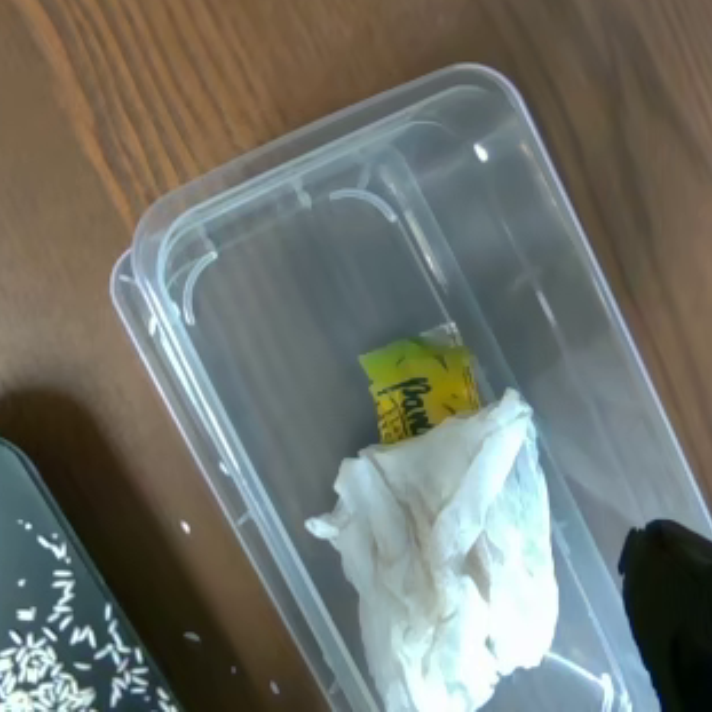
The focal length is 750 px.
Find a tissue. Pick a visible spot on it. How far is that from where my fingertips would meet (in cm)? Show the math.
Where the fingertips would meet: at (292, 565), depth ≈ 9.5 cm
Tissue: at (436, 527), depth ≈ 29.6 cm
Forward = object depth − fingertip depth = 29.6 − 9.5 = 20.1 cm
Right of the fingertips ≈ 5.5 cm
Down from the fingertips ≈ 5.6 cm
Distance = √(forward² + right² + down²) = √(20.1² + 5.5² + 5.6²) = 21.6 cm
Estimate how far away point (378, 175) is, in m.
0.33
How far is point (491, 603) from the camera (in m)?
0.31
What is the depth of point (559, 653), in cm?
34.9
